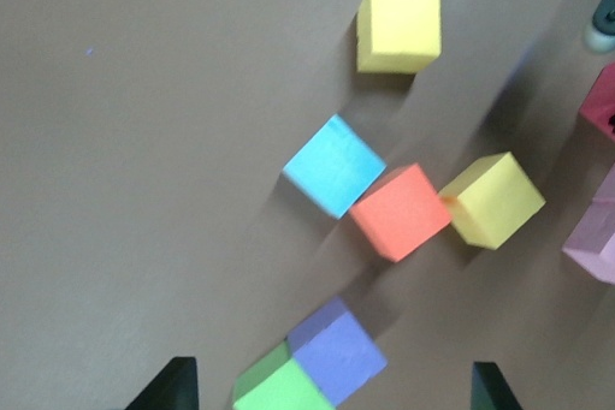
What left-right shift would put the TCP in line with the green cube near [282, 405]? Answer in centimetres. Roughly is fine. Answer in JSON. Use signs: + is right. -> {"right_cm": -6}
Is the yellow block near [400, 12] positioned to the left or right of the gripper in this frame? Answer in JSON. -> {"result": "right"}
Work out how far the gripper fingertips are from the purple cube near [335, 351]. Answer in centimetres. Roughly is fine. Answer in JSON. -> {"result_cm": 23}
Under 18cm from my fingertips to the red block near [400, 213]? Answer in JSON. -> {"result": false}
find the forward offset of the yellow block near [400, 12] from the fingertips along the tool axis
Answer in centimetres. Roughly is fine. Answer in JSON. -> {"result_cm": 24}
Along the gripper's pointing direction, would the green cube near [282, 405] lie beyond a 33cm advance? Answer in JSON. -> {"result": false}
